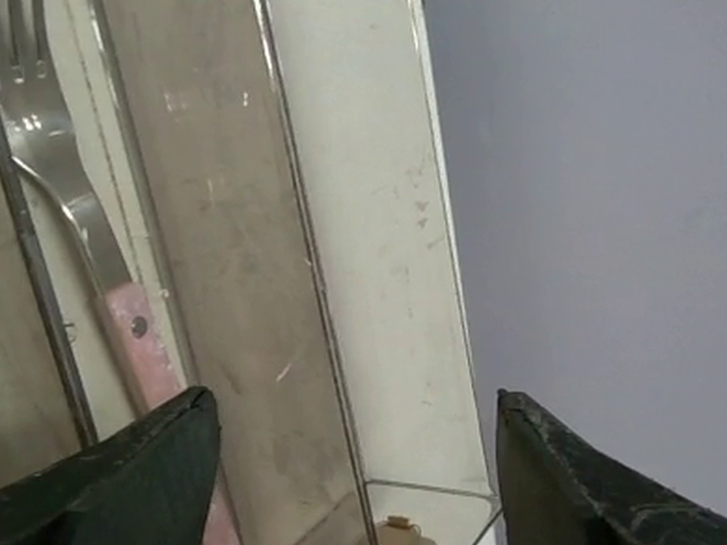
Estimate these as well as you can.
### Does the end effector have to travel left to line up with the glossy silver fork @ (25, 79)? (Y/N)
Y

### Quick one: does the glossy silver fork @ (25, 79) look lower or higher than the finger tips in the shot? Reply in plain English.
The glossy silver fork @ (25, 79) is higher in the shot.

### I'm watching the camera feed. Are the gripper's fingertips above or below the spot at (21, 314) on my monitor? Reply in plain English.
The gripper's fingertips appear below the spot at (21, 314) in the photo.

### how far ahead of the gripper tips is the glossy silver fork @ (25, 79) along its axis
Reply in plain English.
Only counting the approach direction, the glossy silver fork @ (25, 79) is forward of the fingertip plane by 88 millimetres.

